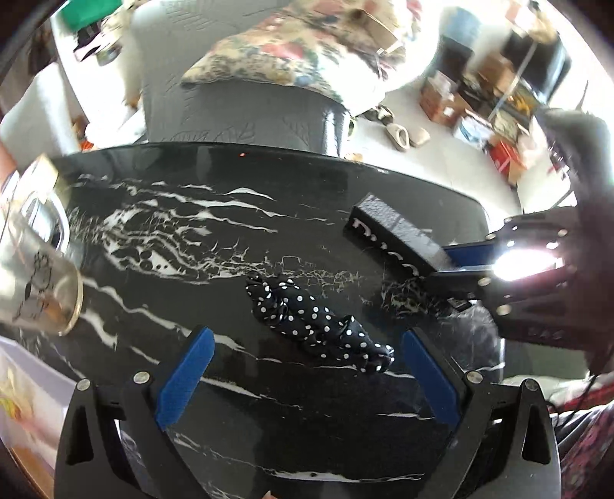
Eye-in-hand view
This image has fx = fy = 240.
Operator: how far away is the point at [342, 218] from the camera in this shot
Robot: 187 millimetres or so.
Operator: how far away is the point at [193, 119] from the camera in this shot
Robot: 333 millimetres or so.
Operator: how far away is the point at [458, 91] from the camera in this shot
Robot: 1385 millimetres or so.
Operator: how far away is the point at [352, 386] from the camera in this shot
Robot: 138 millimetres or so.
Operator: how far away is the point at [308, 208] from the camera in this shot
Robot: 189 millimetres or so.
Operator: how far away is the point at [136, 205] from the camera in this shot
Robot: 181 millimetres or so.
